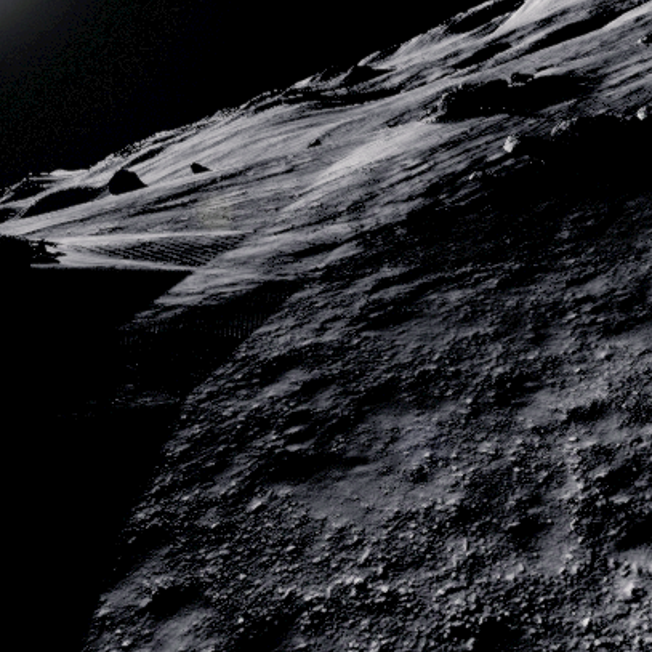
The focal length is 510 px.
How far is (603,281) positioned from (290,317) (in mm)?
6435

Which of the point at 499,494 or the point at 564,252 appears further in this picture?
the point at 564,252

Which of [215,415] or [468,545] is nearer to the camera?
[468,545]

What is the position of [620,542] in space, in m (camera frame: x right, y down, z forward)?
(3.07, 2.25, 5.56)

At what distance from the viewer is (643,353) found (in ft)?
26.8

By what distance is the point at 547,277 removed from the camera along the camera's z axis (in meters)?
11.0

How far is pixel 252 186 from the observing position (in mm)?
24991

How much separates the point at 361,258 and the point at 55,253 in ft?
32.0

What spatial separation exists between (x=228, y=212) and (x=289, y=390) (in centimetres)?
1403

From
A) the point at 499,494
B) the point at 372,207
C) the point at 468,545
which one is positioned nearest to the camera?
the point at 468,545

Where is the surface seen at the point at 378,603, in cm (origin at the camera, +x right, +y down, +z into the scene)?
(53, 284, 539)

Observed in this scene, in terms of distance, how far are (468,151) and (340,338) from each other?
453 inches

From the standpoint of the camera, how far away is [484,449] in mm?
7083

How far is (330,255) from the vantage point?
14889 mm

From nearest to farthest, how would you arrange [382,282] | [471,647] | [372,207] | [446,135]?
1. [471,647]
2. [382,282]
3. [372,207]
4. [446,135]

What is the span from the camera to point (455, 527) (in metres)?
6.05

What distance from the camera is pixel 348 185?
1989 cm

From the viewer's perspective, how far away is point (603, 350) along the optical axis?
8466mm

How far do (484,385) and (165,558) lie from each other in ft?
17.2

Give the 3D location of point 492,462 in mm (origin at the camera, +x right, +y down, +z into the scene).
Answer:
(2165, 1767, 6857)

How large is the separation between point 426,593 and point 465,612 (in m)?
0.40

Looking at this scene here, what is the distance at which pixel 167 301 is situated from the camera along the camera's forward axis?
1295 centimetres

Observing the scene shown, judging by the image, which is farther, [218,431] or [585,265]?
[585,265]
